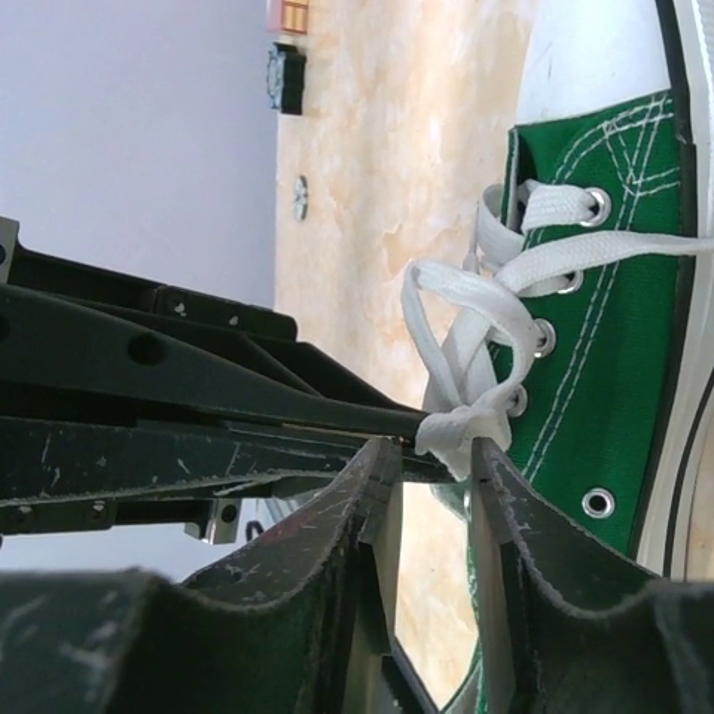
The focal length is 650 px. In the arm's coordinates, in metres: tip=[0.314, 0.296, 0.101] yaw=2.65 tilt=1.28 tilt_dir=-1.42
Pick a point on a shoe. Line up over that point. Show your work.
Shoe: at (604, 283)
Going straight down, the gripper lands at: (554, 442)
Gap right in the image ≈ 0.012 m
Gap up in the image ≈ 0.039 m
Image right, in the arm's axes = (cos(yaw), sin(yaw)) = (cos(2.65), sin(2.65)) = (-0.882, 0.472)
Image up, in the arm's axes = (-sin(yaw), cos(yaw)) = (-0.472, -0.882)
Move = gap right × image right + gap up × image up = 0.012 × (-0.882, 0.472) + 0.039 × (-0.472, -0.882) = (-0.029, -0.029) m
Goal = tip + move = (0.314, 0.296) + (-0.029, -0.029) = (0.285, 0.267) m
Length of the move = √((-0.029)² + (-0.029)²) = 0.041 m
Lined up already (within 0.02 m)? 0.041 ≥ 0.02, so no
